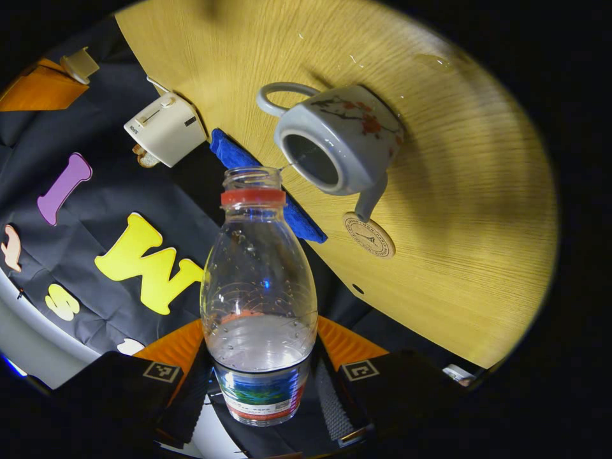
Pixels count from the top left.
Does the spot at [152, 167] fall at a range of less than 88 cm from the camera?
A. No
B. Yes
B
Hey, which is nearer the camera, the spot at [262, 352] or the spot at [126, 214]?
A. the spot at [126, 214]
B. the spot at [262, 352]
B
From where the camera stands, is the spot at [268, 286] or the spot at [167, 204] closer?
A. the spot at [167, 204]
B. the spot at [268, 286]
B
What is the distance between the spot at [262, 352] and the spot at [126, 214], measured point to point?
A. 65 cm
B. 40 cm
A
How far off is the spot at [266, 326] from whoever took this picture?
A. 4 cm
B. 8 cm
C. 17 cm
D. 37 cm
B
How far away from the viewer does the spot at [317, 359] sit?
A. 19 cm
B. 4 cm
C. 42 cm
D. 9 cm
D
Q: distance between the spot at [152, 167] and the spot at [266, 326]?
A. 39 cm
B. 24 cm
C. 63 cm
C
